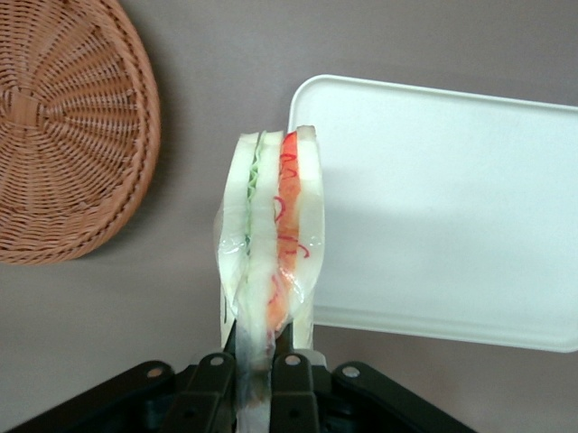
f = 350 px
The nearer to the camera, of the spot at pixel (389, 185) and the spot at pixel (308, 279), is the spot at pixel (308, 279).
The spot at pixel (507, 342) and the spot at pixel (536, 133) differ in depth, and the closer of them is the spot at pixel (536, 133).
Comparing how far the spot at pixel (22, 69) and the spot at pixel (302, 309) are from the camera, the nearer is the spot at pixel (302, 309).
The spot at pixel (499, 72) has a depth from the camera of 0.34 metres.
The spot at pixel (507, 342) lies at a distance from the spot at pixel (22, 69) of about 0.59 metres.
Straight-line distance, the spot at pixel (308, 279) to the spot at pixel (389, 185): 0.25 metres.
